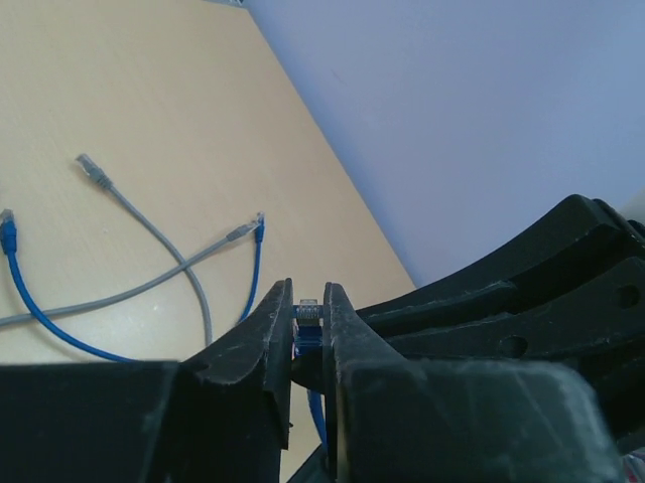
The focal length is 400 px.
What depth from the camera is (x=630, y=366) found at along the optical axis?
0.358 feet

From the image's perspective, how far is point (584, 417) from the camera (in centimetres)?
3.1

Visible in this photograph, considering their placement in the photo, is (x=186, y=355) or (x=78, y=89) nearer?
(x=186, y=355)

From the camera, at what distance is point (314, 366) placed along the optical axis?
145 millimetres

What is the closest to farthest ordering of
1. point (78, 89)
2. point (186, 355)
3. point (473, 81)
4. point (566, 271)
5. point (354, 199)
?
point (566, 271), point (186, 355), point (78, 89), point (473, 81), point (354, 199)

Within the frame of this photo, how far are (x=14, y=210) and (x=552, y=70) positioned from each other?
66.8cm

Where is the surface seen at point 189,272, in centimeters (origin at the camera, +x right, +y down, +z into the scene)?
(-15.6, 2.9, 45.3)

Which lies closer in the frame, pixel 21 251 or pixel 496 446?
pixel 496 446

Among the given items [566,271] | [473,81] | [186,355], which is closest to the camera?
[566,271]

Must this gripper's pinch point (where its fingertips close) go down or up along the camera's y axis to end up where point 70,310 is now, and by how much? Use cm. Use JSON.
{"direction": "down", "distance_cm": 4.2}

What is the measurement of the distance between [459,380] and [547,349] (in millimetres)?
98

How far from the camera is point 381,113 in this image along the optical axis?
0.711 metres

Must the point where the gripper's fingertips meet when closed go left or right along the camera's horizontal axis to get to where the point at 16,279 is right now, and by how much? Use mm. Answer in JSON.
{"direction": "left", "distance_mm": 257}

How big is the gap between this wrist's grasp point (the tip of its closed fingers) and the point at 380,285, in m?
0.547

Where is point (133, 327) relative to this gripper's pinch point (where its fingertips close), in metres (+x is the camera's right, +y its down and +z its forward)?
(-0.186, 0.064, 0.243)

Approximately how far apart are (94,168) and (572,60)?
2.011ft

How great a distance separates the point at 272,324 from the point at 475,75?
0.628m

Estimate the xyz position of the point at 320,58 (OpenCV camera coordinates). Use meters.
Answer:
(-0.008, -0.360, 0.749)

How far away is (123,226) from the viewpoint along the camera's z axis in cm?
42.8

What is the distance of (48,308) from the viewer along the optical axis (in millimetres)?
351

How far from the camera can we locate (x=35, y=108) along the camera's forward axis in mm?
419

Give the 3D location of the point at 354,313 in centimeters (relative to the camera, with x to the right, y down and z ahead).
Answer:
(0.8, 1.8, 10.8)

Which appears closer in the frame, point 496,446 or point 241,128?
point 496,446

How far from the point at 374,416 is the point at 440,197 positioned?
0.696 m

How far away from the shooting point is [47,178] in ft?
1.303

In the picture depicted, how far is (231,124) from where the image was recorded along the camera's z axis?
2.000 ft

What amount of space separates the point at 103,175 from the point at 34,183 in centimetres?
6.2
